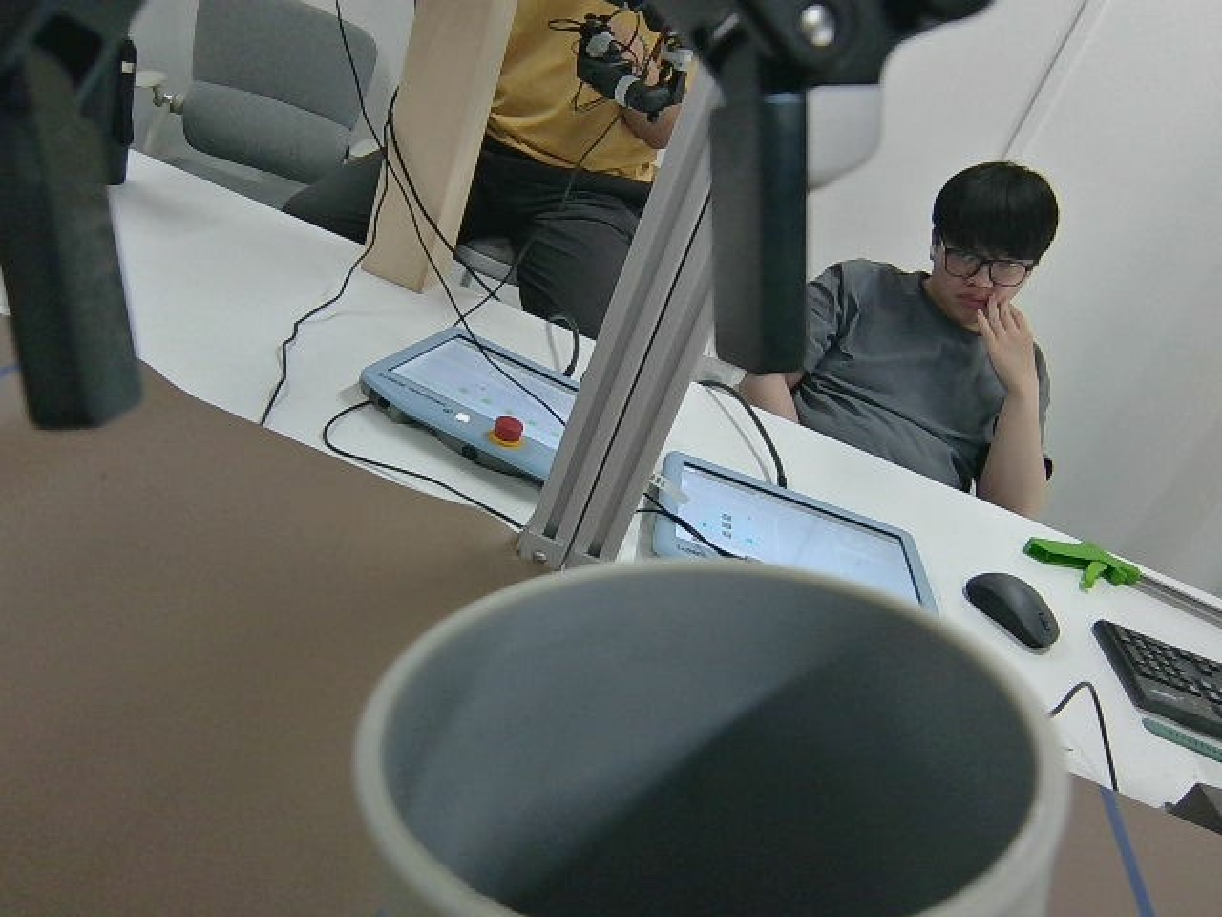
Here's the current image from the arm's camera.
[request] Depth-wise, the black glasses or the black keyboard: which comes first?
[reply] The nearer one is the black keyboard.
